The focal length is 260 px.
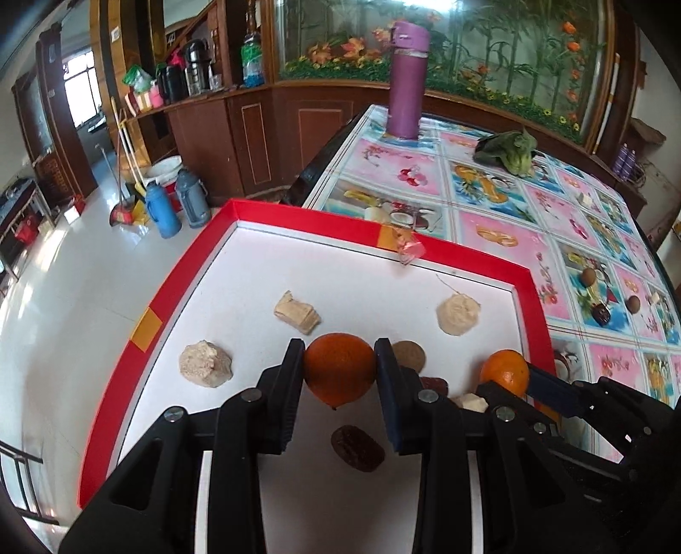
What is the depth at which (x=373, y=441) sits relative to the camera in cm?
11.2

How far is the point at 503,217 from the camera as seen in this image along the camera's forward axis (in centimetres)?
27.0

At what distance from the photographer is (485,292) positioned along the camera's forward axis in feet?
0.633

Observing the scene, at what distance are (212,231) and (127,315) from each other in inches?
50.85

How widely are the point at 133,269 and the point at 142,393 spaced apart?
1.527m

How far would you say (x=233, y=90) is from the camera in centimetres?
98.8

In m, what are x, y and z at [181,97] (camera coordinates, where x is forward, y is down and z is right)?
(1.001, -1.028, -0.874)

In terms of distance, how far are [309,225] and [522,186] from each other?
375 millimetres

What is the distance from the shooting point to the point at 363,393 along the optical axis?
0.356 ft

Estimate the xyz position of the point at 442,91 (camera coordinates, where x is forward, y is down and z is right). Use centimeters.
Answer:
(94.7, -91.6, 50.9)

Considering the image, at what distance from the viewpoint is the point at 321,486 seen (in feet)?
0.339

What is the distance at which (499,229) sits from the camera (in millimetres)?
255

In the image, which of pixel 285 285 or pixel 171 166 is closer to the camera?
pixel 285 285

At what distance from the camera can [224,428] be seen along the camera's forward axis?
0.198ft

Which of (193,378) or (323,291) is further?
(323,291)

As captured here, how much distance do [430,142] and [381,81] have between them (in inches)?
35.11

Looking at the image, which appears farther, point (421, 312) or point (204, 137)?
point (204, 137)
